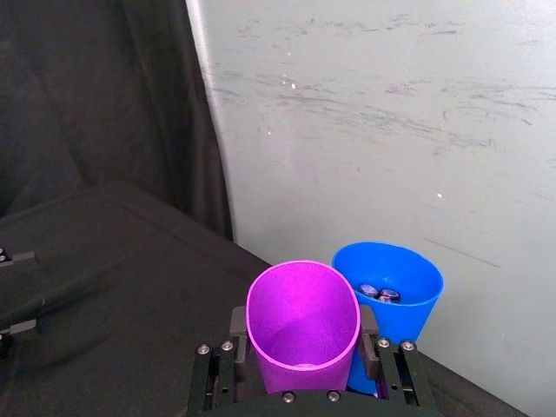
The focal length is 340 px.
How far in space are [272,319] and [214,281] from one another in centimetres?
30.9

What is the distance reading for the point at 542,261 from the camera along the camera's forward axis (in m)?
0.48

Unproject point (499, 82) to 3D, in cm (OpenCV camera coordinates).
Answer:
(28.5, -16.1, 43.4)

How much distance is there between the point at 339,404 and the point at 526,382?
2.145ft

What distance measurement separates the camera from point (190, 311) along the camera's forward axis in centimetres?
42.5

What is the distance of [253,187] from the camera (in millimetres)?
943

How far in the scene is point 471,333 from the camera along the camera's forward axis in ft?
2.02

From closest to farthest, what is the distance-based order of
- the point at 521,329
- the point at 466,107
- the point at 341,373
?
the point at 341,373, the point at 466,107, the point at 521,329

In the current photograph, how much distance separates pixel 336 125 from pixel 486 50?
27.3 cm

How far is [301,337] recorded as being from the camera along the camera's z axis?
0.614 ft

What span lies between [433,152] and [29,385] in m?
0.60

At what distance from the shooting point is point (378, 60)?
0.54m

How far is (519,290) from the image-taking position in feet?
1.71

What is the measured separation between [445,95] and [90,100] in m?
0.67

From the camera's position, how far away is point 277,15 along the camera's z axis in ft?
2.13

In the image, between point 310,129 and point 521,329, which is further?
point 310,129

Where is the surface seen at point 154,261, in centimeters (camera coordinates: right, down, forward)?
(-18.7, 8.1, 51.8)

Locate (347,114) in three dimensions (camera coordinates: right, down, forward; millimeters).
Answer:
(127, -173, 623)

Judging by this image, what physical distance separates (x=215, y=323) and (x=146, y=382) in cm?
9.4

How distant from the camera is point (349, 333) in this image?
0.16 m

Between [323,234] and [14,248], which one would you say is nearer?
[14,248]

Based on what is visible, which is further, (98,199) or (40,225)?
(98,199)

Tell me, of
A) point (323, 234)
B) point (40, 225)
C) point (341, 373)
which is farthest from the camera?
point (323, 234)
